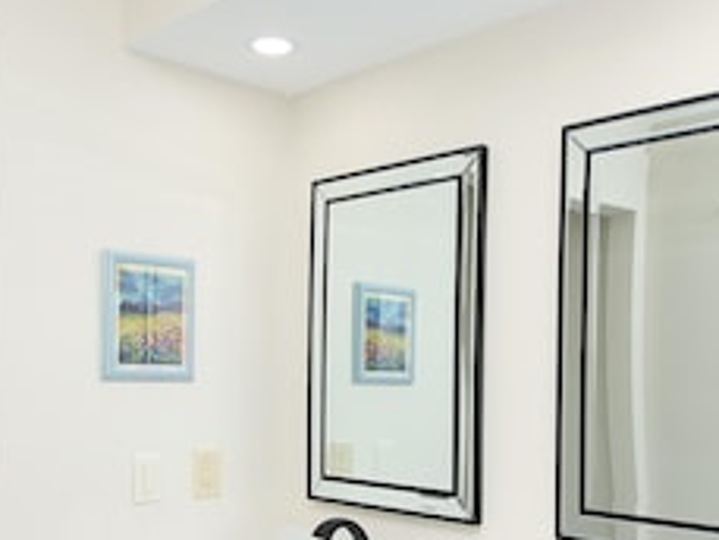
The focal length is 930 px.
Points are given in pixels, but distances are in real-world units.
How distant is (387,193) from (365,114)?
25 cm

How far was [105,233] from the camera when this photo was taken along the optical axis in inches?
90.6

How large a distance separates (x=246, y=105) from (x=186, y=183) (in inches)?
12.4

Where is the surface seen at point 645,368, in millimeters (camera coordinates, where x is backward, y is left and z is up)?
(-1855, -573, -204)

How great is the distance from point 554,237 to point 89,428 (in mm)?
1188

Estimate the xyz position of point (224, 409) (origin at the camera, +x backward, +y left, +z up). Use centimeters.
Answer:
(-253, 37, -39)

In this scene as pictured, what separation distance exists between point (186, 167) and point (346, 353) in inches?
25.4

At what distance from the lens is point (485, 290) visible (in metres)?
2.18

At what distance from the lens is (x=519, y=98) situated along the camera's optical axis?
2.17 m

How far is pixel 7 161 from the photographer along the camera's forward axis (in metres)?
2.16

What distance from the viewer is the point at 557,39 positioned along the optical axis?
2.10m

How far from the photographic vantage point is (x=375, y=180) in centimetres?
247

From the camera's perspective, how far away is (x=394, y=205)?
2.42 meters

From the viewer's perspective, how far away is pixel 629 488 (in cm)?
184

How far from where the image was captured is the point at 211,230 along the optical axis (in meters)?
2.54

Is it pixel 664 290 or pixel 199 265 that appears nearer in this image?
pixel 664 290

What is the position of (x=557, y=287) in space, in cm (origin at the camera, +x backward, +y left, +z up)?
(-204, -43, -4)

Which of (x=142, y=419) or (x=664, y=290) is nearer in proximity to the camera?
(x=664, y=290)

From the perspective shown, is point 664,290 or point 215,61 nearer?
point 664,290

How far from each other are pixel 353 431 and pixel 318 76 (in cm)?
96

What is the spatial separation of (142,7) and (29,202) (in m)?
0.55
